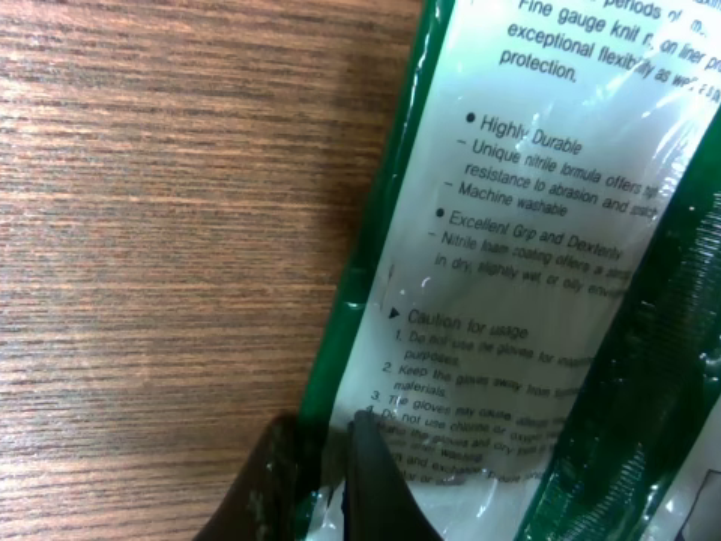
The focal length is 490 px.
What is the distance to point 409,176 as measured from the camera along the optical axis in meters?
0.090

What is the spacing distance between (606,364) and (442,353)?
0.124 feet

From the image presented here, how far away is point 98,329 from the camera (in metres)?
0.080

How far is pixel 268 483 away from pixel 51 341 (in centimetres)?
4.5

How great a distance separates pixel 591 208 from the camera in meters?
0.098

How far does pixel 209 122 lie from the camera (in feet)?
0.252

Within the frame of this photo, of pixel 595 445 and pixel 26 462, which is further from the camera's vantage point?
pixel 595 445

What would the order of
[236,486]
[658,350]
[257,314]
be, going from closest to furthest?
[236,486] → [257,314] → [658,350]

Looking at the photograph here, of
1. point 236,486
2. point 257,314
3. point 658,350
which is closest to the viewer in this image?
point 236,486

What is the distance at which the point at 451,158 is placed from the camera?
9.1 centimetres

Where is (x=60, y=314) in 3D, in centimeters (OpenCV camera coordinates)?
(-5.0, 0.7, 7.8)

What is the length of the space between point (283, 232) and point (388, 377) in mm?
36

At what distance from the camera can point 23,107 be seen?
6.8cm

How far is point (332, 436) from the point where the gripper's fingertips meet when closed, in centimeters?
0.4

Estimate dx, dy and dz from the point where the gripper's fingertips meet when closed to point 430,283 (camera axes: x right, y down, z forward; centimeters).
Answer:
(2.2, -3.1, 0.1)

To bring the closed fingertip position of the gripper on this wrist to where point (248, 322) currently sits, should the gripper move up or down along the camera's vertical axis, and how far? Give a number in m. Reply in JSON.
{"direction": "up", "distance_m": 0.024}

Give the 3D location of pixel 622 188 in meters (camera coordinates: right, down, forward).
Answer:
(0.050, -0.016, 0.098)

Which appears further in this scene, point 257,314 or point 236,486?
point 257,314

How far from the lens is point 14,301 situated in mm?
75

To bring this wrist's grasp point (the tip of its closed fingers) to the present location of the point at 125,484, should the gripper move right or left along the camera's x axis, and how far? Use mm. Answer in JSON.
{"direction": "left", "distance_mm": 37}

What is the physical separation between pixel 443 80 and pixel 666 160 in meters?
0.048

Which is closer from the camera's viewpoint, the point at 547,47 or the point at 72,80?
the point at 72,80

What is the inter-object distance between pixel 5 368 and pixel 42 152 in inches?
1.47

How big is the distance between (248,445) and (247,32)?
7.5cm

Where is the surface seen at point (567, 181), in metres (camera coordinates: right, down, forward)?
(0.039, -0.017, 0.096)

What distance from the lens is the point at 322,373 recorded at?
0.095 m

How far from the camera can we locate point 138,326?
82 millimetres
